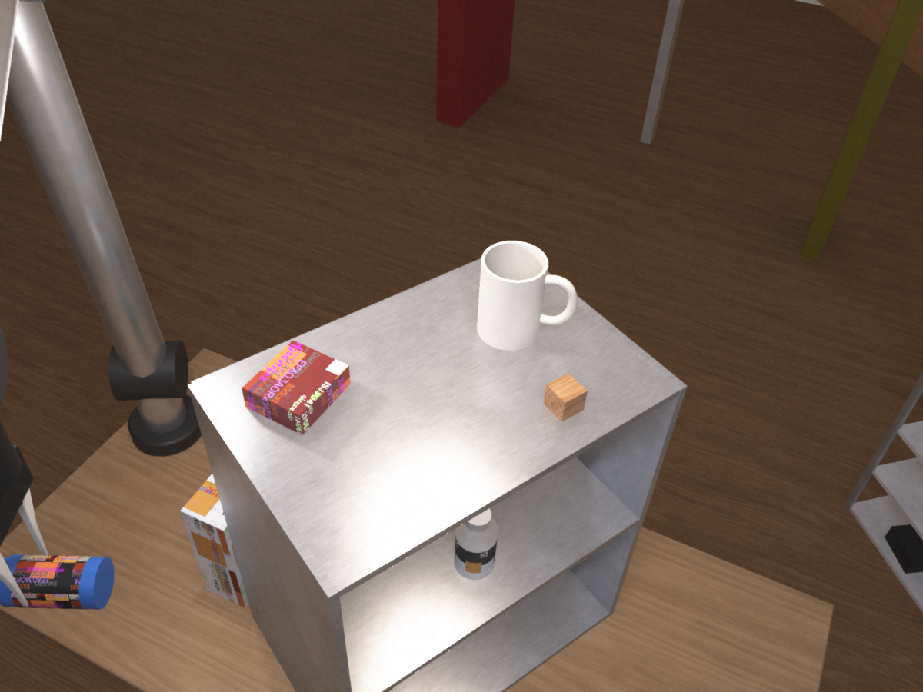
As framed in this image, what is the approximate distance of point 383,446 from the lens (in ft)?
2.70

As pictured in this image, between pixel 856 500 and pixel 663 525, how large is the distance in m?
0.52

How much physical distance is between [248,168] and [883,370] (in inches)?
93.84

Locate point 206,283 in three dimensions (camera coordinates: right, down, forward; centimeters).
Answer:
(-84.6, -20.8, 278.1)

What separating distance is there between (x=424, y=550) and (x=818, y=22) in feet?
14.67

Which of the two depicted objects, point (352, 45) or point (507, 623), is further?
point (352, 45)

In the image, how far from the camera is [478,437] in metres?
0.84

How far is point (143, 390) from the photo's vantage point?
132.0cm

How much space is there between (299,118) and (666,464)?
7.272 feet

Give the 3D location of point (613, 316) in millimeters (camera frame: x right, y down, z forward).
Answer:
(496, -97, 2733)

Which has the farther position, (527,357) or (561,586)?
(561,586)

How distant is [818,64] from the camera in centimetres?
413.9

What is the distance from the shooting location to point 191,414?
1.44m

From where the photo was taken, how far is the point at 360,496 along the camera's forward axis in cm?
78.0

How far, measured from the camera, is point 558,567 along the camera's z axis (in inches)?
39.63

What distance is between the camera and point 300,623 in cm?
87.8

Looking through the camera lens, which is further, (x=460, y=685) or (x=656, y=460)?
(x=460, y=685)
